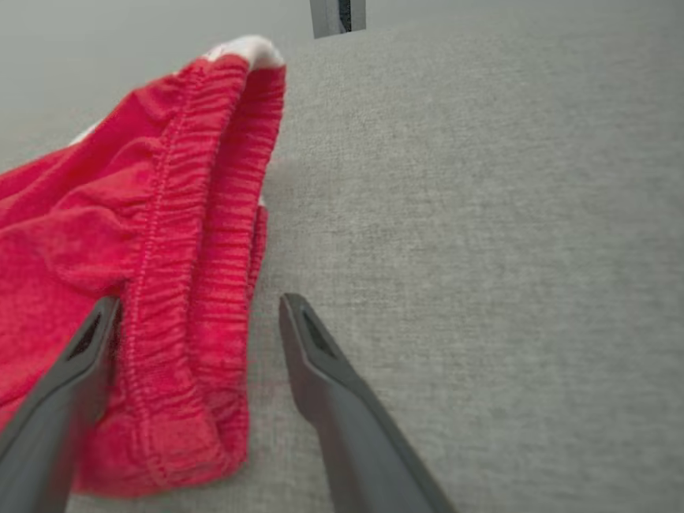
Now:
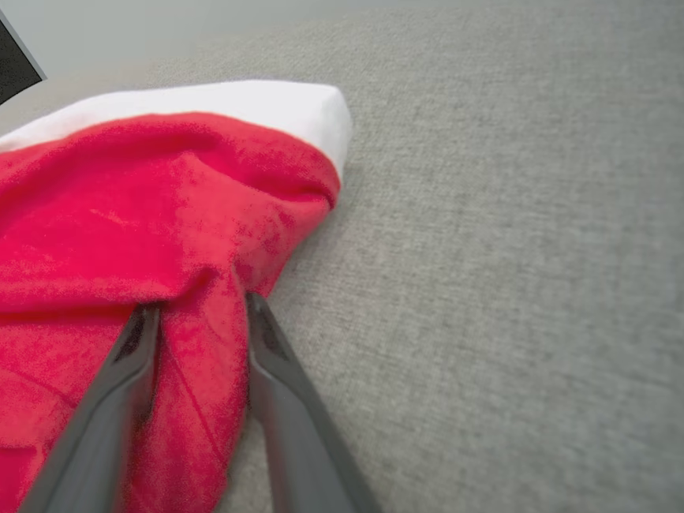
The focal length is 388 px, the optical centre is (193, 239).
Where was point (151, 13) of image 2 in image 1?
out of view
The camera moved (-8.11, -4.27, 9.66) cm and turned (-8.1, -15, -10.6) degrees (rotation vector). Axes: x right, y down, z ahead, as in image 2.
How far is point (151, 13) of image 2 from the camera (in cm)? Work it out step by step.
Match in image 1: out of view, so can't triangulate
Depth ≈ 56.6 cm
